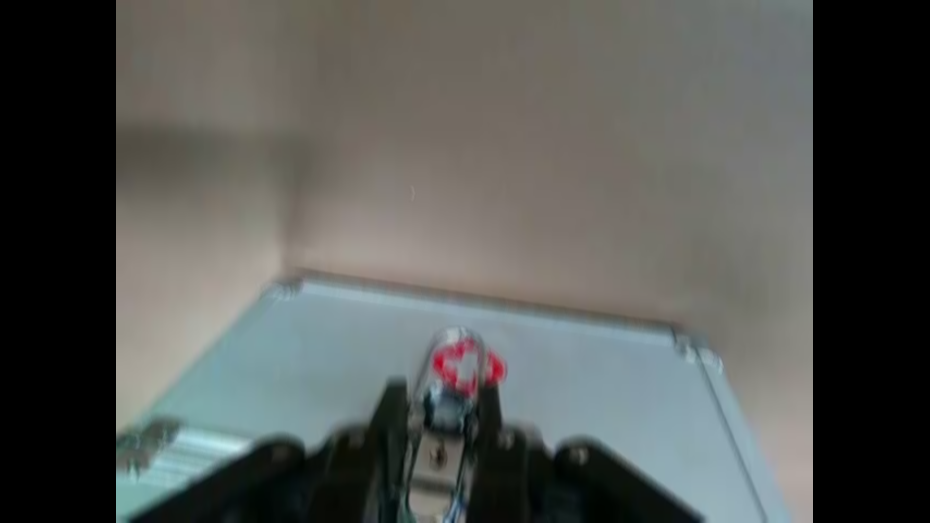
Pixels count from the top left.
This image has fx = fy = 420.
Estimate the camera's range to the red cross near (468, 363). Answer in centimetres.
It's about 19.1 cm away.
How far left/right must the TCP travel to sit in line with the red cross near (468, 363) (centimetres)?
It comes to 0.8 cm to the right.
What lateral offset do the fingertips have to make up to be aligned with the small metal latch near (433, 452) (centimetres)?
0.3 cm to the left.
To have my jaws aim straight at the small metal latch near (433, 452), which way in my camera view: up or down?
Down, in the camera frame.
